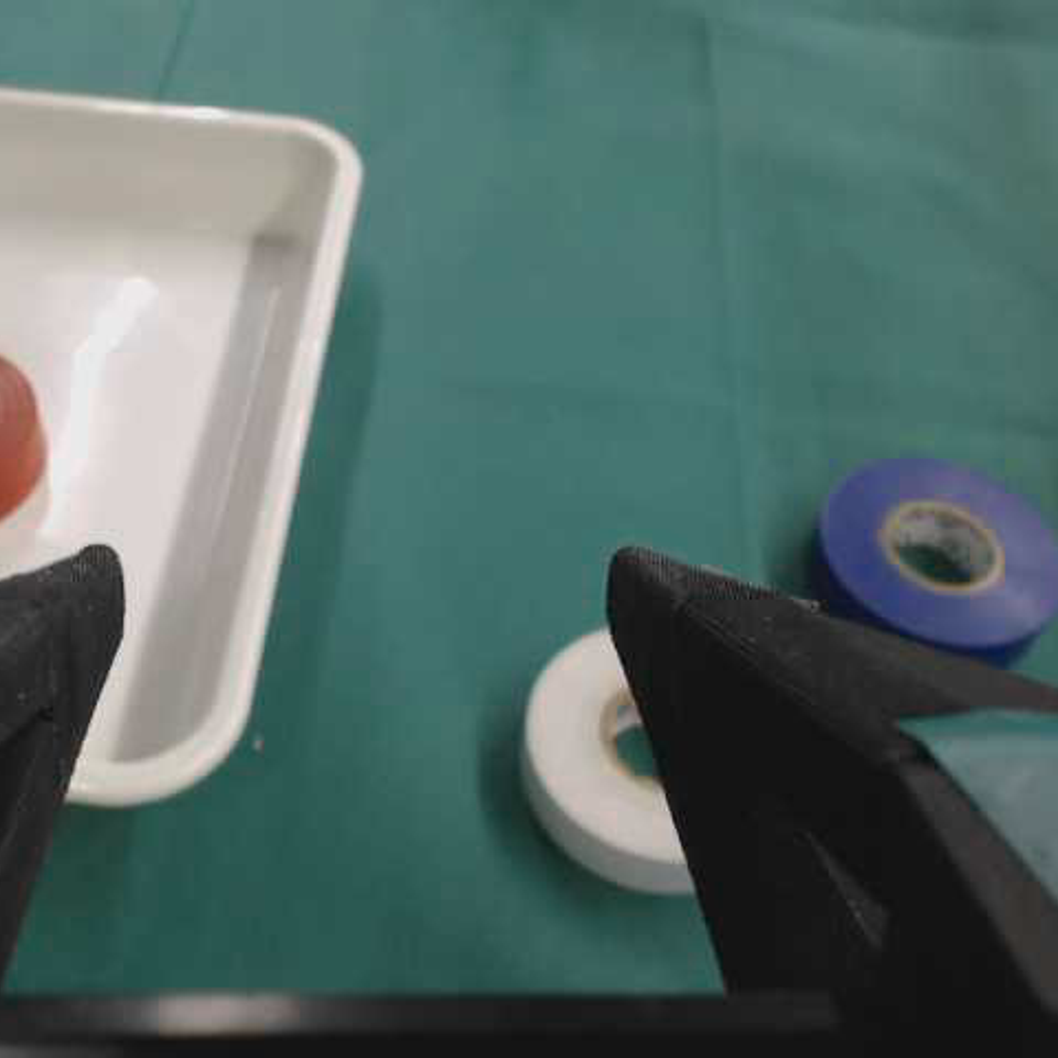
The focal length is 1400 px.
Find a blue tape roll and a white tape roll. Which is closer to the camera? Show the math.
Blue tape roll: at (935, 556), depth ≈ 43.8 cm
White tape roll: at (602, 810), depth ≈ 36.3 cm
Comparison: 36.3 < 43.8
Closer: white tape roll
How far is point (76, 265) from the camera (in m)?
0.52
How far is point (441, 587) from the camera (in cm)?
43.2
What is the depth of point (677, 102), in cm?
60.9
